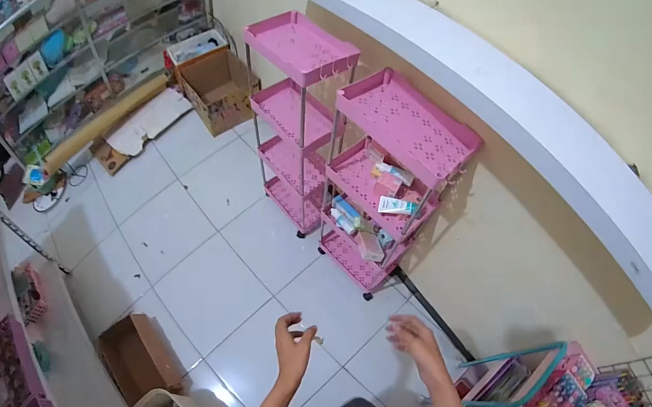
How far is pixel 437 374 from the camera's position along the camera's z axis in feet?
1.310

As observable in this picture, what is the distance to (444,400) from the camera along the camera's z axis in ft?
1.231

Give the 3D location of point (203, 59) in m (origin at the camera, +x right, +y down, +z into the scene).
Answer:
(-0.704, -0.813, 1.675)

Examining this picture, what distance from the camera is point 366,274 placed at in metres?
1.329

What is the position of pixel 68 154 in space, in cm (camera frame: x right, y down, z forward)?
(-152.8, -33.2, 152.3)

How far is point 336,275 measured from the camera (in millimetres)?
1371

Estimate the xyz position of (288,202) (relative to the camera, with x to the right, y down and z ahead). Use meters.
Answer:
(-0.166, -0.005, 1.502)

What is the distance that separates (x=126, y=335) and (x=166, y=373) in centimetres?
38.2

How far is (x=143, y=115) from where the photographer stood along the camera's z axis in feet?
5.740

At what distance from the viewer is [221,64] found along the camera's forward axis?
5.931 feet

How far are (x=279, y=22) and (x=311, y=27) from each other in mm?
103

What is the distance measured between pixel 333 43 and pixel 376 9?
9.85 inches

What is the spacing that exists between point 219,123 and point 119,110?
71.9 centimetres

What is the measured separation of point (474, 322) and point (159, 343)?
1177 mm

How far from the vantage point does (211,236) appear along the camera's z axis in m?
1.438

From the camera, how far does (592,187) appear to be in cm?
35.3

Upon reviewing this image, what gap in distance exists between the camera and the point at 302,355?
446 mm
